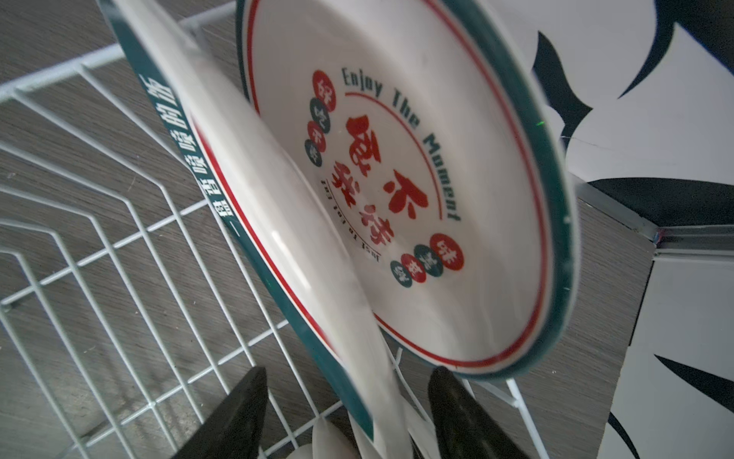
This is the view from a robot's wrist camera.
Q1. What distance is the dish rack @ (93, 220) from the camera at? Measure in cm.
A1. Around 21 cm.

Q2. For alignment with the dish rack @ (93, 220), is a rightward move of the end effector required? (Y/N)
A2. N.

